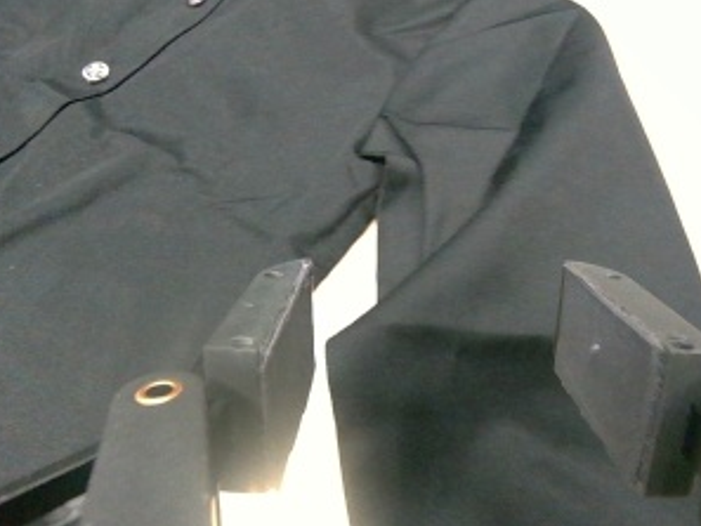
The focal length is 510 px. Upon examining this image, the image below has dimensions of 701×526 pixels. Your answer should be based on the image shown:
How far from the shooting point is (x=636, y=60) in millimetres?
217

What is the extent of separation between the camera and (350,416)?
0.438ft

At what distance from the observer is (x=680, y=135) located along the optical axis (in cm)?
19.0

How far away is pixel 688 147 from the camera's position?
186 mm

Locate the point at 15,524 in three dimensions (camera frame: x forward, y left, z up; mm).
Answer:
(62, 39, -30)

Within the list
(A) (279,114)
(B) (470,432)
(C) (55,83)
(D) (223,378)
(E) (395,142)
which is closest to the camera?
(D) (223,378)

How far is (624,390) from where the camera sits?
0.075 metres

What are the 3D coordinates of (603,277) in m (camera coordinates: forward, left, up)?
(0.091, -0.046, -0.003)

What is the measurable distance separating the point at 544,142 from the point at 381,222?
0.195 feet

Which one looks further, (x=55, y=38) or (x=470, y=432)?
(x=55, y=38)

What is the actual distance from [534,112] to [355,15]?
0.118 m

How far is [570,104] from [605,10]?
0.346 feet

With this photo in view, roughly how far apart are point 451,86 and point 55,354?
17.9 centimetres

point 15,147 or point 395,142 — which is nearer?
point 395,142

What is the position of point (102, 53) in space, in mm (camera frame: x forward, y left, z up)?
(265, 123, 105)

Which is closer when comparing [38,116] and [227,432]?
[227,432]

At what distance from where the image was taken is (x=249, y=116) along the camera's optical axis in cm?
22.6

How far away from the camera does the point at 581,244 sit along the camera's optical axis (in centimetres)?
14.7

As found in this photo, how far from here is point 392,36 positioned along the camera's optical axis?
0.241 m

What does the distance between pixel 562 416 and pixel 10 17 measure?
0.342m

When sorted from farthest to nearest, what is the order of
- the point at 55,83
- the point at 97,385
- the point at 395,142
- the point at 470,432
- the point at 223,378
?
the point at 55,83, the point at 395,142, the point at 97,385, the point at 470,432, the point at 223,378

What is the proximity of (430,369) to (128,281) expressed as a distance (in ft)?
0.377

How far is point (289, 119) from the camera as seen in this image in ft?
0.727
